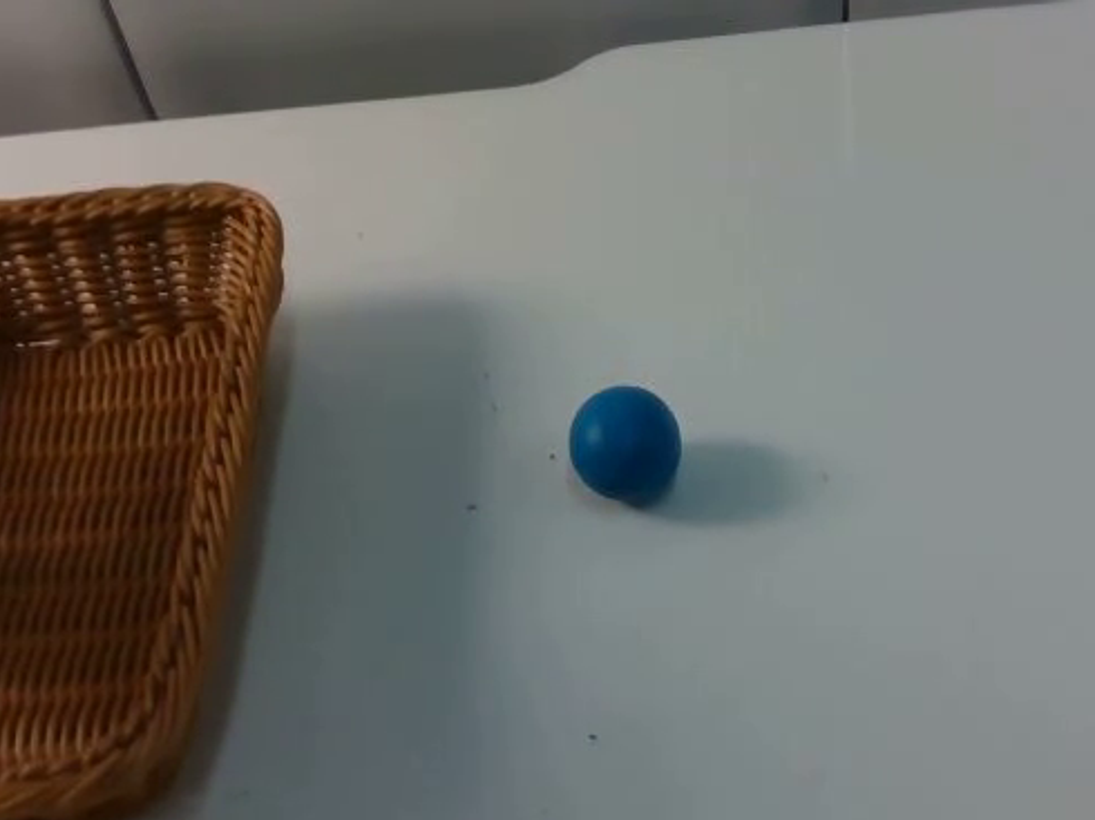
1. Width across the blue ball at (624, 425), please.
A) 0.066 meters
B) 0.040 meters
B)
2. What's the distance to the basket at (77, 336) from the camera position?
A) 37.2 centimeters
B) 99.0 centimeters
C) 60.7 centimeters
C)
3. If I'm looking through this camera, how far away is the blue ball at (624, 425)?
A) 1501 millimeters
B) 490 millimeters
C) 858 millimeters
B)
